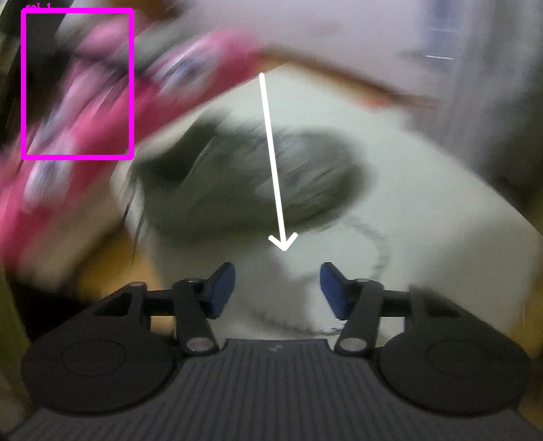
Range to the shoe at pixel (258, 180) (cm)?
23.9
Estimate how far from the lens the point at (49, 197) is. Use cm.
62.6
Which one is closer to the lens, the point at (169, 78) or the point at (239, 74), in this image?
point at (169, 78)
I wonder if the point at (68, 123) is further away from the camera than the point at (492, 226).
Yes.
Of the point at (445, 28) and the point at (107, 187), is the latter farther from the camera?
Yes.
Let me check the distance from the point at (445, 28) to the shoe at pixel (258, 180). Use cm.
90.1
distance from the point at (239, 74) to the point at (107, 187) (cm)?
63.8
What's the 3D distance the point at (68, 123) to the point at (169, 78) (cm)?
42.5
